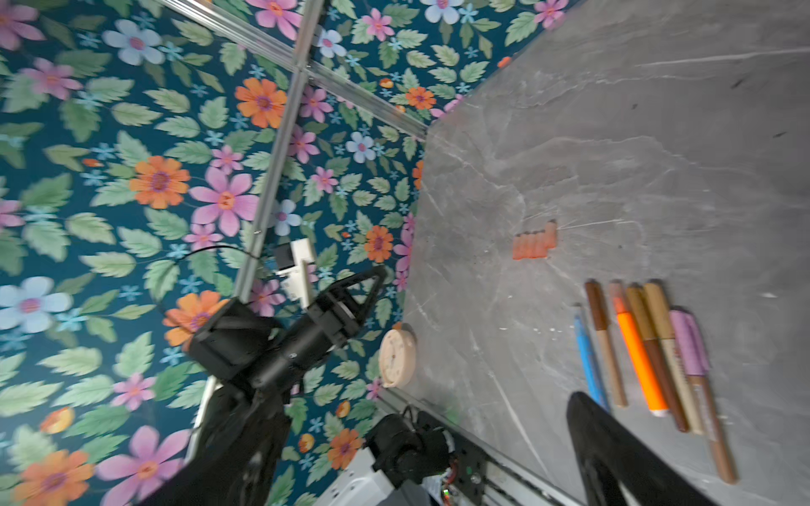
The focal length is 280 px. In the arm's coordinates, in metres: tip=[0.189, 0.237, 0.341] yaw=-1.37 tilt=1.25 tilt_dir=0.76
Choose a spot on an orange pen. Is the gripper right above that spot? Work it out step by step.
Orange pen: pixel (651, 387)
Going straight down, the gripper lands at: (740, 406)
Error right in the picture: about -0.060 m
Error up in the picture: about 0.015 m
Picture right, in the arm's axes = (cos(yaw), sin(yaw)) = (cos(-1.37), sin(-1.37)) = (0.199, -0.980)
Picture up, in the arm's axes = (-sin(yaw), cos(yaw)) = (0.980, 0.199)
Move = error right * picture right + error up * picture up = -0.060 * (0.199, -0.980) + 0.015 * (0.980, 0.199) = (0.003, 0.062) m
New position = tip + move = (0.189, 0.237) + (0.003, 0.062) = (0.192, 0.299) m
Length of the move = sqrt(0.003^2 + 0.062^2) = 0.062 m
Lined up (within 0.02 m)? 0.062 >= 0.02, so no
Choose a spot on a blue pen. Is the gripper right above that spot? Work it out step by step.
Blue pen: pixel (583, 340)
Going straight down, the gripper lands at: (740, 406)
Error right in the picture: about -0.117 m
Error up in the picture: about 0.069 m
Picture right, in the arm's axes = (cos(yaw), sin(yaw)) = (cos(-1.37), sin(-1.37)) = (0.199, -0.980)
Picture up, in the arm's axes = (-sin(yaw), cos(yaw)) = (0.980, 0.199)
Move = error right * picture right + error up * picture up = -0.117 * (0.199, -0.980) + 0.069 * (0.980, 0.199) = (0.044, 0.128) m
New position = tip + move = (0.189, 0.237) + (0.044, 0.128) = (0.233, 0.365) m
Length of the move = sqrt(0.044^2 + 0.128^2) = 0.135 m
Lined up (within 0.02 m)? 0.135 >= 0.02, so no
